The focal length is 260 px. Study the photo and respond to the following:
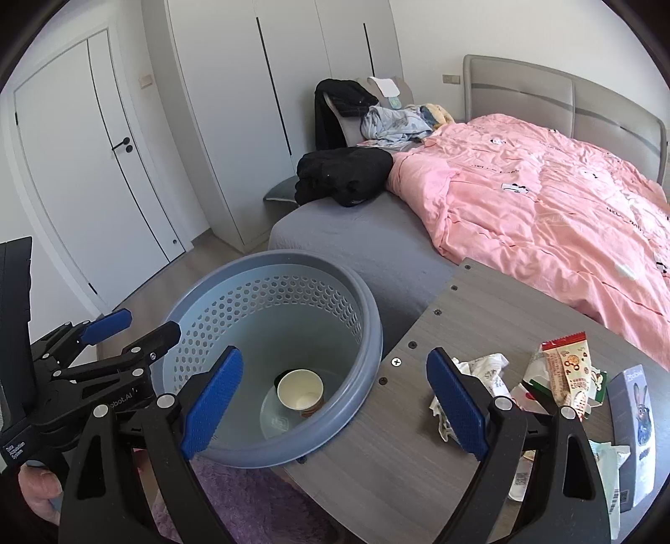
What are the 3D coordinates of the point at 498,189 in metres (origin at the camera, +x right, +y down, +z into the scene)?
(0.462, -0.257, 0.590)

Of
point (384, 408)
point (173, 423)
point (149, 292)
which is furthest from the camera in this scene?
point (149, 292)

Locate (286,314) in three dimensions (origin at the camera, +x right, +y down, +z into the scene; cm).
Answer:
(-7.6, 5.2, 39.1)

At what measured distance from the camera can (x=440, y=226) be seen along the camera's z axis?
52.1 cm

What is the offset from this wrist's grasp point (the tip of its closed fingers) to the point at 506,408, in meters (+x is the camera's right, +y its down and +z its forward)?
(0.056, 0.007, -0.065)

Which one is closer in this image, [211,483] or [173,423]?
[173,423]

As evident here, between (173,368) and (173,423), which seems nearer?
(173,423)

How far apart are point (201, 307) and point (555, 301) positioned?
0.457 metres

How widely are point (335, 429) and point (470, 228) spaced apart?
19.93 inches

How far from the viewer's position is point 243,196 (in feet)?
4.471

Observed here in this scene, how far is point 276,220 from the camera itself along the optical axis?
5.245 feet

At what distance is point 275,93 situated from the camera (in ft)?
3.883

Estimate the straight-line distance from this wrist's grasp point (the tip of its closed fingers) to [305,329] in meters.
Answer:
0.275

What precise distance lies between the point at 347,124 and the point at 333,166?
0.900 metres

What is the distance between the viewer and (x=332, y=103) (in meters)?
1.241

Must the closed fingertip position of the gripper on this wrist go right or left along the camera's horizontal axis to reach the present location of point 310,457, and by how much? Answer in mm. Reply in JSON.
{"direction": "left", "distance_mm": 21}

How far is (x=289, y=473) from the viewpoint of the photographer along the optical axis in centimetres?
16.0

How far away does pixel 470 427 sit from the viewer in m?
0.067

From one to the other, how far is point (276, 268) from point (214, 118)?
1187mm

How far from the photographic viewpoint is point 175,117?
1.065 metres

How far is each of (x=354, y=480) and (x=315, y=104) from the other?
166.5 cm

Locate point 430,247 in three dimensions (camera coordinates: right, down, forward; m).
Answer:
(0.206, -0.072, 0.532)

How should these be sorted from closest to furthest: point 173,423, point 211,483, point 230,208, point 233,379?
point 173,423
point 233,379
point 211,483
point 230,208

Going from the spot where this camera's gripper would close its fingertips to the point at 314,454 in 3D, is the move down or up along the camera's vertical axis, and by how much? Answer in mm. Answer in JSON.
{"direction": "down", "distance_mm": 102}

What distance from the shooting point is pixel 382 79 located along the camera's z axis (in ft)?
4.798

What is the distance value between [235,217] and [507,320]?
1.447 m

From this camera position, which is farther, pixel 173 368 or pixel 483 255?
pixel 483 255
